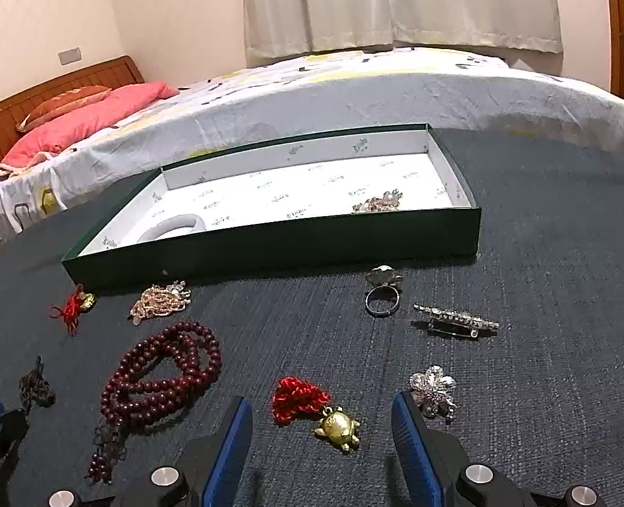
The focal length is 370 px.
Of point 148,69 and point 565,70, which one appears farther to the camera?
point 148,69

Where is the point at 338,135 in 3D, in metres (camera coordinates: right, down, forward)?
(0.029, -0.131, 0.391)

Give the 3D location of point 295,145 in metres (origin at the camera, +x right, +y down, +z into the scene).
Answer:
(-0.018, -0.122, 0.403)

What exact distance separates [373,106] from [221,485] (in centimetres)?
58.6

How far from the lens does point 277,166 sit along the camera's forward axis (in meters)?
0.417

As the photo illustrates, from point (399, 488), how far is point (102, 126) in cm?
154.3

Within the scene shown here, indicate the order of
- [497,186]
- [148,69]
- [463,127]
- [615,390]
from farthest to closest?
[148,69] → [463,127] → [497,186] → [615,390]

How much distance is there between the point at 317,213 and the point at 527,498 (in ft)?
0.857

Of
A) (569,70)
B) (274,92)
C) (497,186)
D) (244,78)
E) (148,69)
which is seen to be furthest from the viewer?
(148,69)

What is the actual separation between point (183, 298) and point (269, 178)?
0.196 meters

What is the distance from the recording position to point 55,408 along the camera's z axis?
0.565 feet

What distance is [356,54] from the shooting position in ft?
5.242

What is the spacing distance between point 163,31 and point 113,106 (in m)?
0.947

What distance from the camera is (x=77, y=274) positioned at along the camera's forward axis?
10.69 inches

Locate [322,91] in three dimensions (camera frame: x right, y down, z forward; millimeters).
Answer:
(15, -275, 580)

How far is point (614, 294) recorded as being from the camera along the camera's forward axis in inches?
6.51

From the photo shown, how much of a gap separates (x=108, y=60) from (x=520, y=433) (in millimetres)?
2555

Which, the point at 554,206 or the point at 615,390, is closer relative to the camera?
the point at 615,390

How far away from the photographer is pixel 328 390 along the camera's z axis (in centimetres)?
15.6

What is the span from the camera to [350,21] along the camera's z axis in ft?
5.272

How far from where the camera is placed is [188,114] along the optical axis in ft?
2.206

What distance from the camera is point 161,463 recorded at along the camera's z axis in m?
0.136

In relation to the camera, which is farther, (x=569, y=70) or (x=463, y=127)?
(x=569, y=70)
